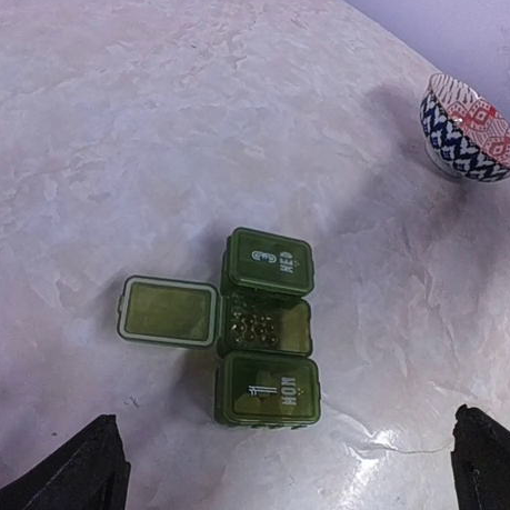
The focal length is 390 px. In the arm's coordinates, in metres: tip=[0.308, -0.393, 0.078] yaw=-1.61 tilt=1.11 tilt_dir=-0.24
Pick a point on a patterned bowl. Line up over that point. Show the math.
Patterned bowl: pixel (473, 143)
Spot straight below the gripper: (226, 456)
Offset right in the image: about 0.161 m
Offset up in the image: about 0.202 m
Image right, in the arm's axes = (cos(yaw), sin(yaw)) = (cos(-1.61), sin(-1.61)) = (-0.039, -0.999)
Image up, in the arm's axes = (-sin(yaw), cos(yaw)) = (0.999, -0.039)
Move = offset right * image right + offset up * image up = 0.161 * (-0.039, -0.999) + 0.202 * (0.999, -0.039) = (0.196, -0.169) m
Target = tip + move = (0.308, -0.393) + (0.196, -0.169) = (0.504, -0.562) m
Length of the move = sqrt(0.196^2 + (-0.169)^2) = 0.259 m
Lined up to begin with (within 0.02 m)? 0.259 >= 0.02, so no
